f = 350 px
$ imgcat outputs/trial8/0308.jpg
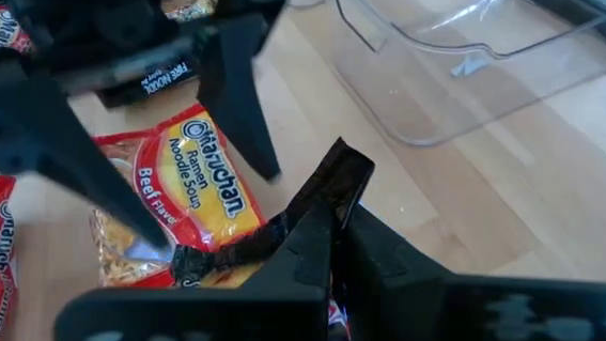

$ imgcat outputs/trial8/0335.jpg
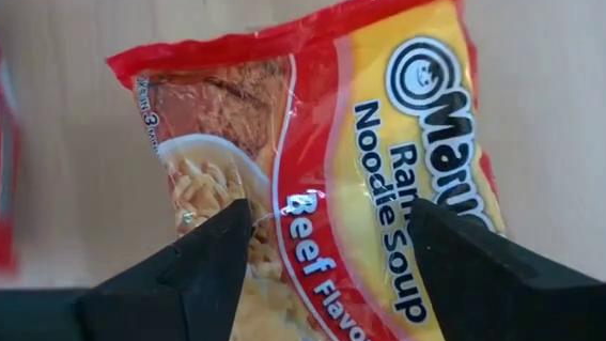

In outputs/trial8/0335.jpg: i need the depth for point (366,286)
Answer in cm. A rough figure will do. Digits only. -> 10
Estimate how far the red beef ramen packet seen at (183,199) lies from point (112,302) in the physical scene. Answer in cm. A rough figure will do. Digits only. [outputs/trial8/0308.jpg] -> 21
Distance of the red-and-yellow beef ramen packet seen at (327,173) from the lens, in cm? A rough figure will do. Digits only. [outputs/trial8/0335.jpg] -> 10
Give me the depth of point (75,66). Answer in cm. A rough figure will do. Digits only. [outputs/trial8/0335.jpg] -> 12
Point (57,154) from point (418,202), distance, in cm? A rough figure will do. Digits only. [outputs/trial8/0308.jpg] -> 22
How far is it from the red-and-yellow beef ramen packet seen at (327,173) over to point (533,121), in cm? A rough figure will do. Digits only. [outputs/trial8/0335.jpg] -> 8
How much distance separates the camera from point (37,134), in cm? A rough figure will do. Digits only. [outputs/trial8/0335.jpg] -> 12
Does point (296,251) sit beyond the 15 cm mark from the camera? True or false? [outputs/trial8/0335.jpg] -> False
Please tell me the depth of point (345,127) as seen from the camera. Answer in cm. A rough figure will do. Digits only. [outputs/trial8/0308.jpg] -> 30
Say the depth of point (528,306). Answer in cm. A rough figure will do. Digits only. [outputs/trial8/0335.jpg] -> 6
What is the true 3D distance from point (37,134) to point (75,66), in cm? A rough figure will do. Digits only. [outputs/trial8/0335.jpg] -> 3
